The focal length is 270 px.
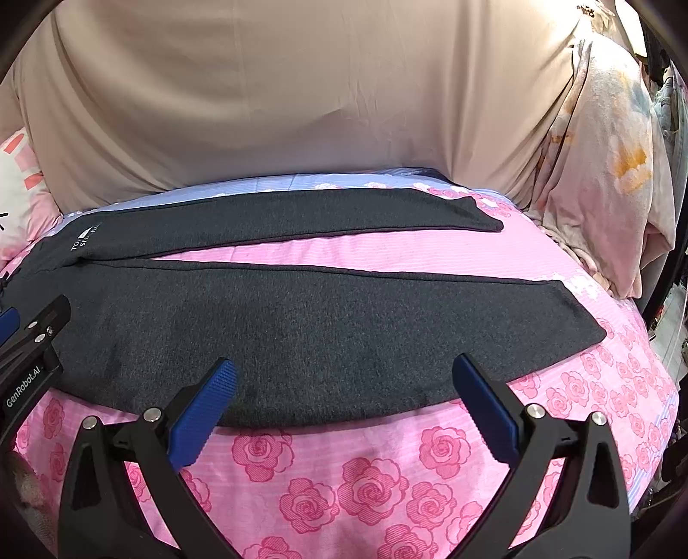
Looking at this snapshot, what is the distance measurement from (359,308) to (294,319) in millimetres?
51

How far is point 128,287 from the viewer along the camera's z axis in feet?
0.622

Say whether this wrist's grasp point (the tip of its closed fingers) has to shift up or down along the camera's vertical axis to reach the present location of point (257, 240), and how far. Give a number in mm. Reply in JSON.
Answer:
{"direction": "up", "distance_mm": 83}

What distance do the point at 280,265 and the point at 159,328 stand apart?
126 mm

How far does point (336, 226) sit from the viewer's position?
0.319m

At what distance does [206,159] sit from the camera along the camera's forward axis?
42.5 centimetres

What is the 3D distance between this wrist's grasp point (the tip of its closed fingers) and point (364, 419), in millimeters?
40

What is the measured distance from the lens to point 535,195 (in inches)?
20.66

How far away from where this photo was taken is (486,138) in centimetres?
43.4

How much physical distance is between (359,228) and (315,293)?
132mm

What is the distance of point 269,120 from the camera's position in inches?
15.12

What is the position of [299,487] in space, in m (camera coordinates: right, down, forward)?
(-0.021, 0.100, 0.098)

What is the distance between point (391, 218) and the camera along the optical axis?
347mm

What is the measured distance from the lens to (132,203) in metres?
0.426

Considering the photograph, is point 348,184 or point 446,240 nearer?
point 446,240

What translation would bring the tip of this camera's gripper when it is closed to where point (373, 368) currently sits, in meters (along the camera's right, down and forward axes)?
(0.017, 0.018, 0.030)

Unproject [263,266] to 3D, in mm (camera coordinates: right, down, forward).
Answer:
(-75, -14, 242)

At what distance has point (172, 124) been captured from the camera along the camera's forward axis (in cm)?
34.2

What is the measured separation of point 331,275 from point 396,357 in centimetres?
10.1

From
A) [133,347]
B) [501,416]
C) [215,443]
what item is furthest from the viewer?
[133,347]

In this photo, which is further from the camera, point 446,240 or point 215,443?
point 446,240

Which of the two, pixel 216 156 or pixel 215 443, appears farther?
pixel 216 156

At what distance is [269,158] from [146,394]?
0.451m

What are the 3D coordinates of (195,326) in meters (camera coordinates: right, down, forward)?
(-0.109, 0.033, 0.172)

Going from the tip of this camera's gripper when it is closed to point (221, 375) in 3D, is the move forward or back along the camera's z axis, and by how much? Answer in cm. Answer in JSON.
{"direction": "back", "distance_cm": 3.2}

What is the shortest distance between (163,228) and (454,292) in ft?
1.235

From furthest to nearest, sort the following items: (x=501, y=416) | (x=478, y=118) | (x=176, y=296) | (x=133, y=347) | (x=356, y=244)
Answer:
(x=478, y=118), (x=356, y=244), (x=176, y=296), (x=133, y=347), (x=501, y=416)
